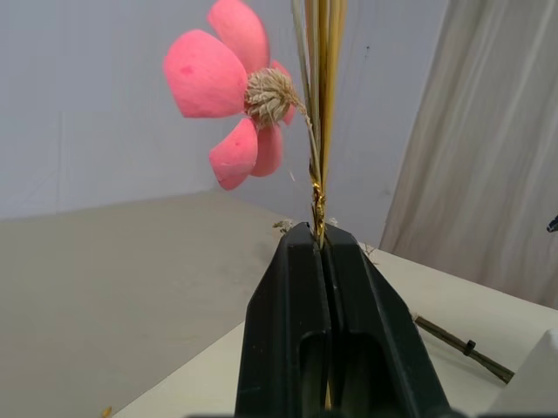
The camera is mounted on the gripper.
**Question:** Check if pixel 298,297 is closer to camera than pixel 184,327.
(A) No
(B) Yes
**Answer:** B

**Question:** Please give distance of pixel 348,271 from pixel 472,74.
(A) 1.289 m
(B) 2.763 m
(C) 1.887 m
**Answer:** A

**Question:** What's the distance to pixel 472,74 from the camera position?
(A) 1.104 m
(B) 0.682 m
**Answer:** A

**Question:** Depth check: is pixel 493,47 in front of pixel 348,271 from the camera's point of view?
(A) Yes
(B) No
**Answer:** B

